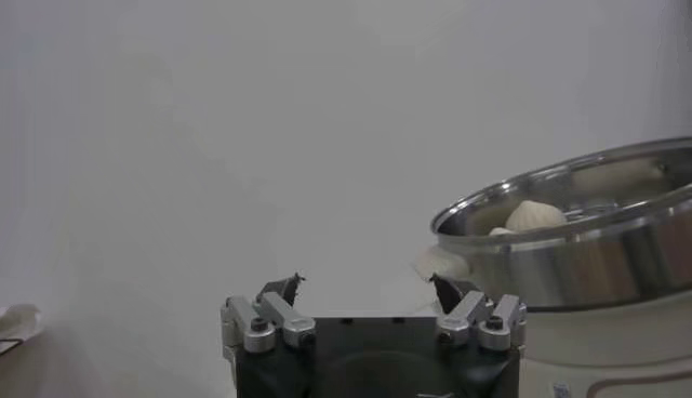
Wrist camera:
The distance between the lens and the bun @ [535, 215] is 43.0 cm.
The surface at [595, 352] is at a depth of 28.5 cm.
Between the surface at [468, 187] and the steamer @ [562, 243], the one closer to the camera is the steamer @ [562, 243].
